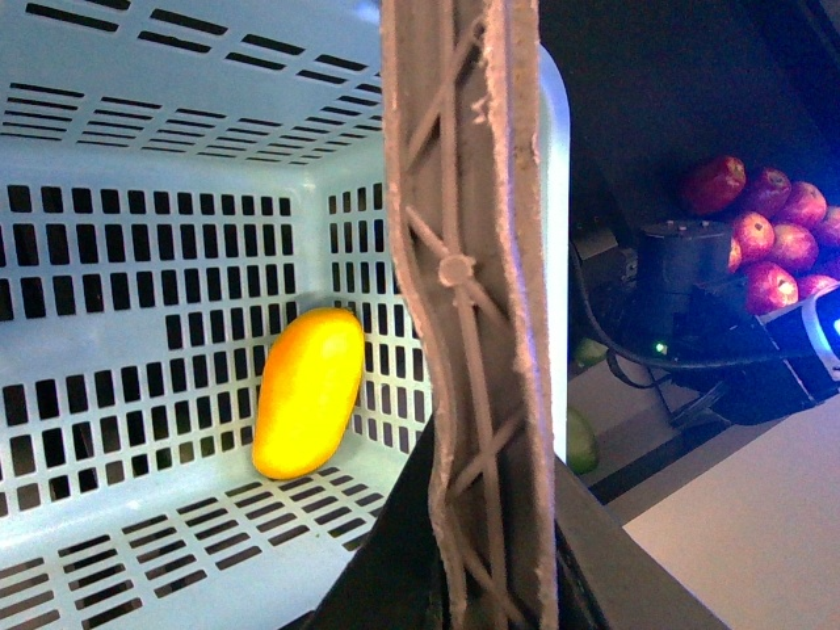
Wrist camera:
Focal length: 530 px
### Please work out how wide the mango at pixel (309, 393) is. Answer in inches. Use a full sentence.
The mango at pixel (309, 393) measures 2.3 inches across.

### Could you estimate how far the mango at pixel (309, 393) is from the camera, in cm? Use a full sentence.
Looking through the camera, the mango at pixel (309, 393) is about 32.0 centimetres away.

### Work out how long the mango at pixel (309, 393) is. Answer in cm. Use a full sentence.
Judging from the image, the mango at pixel (309, 393) is about 10.9 centimetres long.

